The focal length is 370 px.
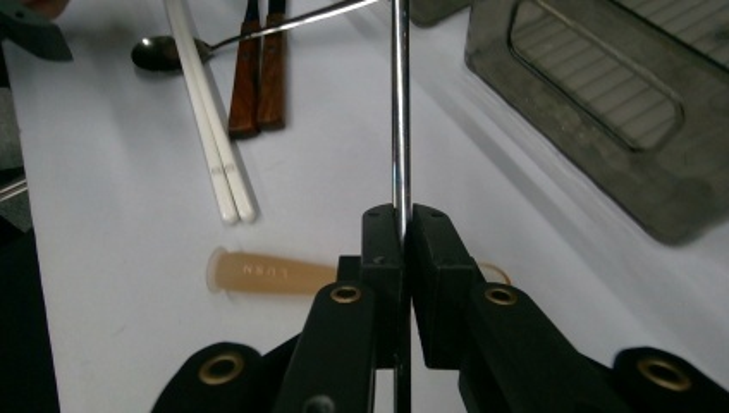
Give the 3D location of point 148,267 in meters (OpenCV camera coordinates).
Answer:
(-0.109, 0.031, 0.189)

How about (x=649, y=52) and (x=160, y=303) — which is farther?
(x=160, y=303)

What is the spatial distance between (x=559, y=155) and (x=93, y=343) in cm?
24.5

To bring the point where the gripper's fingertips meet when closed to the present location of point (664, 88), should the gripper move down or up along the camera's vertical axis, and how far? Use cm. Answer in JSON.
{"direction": "up", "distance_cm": 4.8}

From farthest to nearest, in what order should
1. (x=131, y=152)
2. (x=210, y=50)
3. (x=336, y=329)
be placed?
(x=210, y=50), (x=131, y=152), (x=336, y=329)

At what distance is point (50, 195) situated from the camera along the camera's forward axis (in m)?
0.217

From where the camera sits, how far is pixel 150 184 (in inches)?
8.37

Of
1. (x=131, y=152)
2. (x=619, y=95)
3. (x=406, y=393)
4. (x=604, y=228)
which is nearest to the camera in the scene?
(x=406, y=393)

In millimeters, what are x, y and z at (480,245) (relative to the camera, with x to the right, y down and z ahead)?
(54, 17, 173)

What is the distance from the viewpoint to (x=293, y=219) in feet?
0.628

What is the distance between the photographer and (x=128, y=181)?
0.215 metres

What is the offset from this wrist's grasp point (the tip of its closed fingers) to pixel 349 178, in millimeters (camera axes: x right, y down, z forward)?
(-16, -24, 87)

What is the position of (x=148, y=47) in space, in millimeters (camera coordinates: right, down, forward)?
(-147, -110, 254)

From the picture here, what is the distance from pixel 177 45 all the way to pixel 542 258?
0.260 meters

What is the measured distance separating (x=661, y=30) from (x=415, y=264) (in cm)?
11.3

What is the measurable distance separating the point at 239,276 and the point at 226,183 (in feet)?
0.207

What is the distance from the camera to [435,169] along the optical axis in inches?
7.67

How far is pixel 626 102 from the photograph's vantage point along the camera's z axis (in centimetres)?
18.7

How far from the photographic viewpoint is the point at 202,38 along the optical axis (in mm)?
268

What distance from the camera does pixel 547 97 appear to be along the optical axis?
17.7 cm

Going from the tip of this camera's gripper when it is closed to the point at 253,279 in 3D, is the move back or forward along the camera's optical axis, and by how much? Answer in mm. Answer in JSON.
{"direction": "forward", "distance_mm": 51}

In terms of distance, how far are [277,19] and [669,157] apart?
0.236m

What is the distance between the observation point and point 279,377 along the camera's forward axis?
0.063 metres

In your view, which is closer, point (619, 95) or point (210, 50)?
point (619, 95)

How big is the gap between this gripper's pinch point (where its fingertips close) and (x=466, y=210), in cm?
8.2

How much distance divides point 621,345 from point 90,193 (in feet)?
0.908
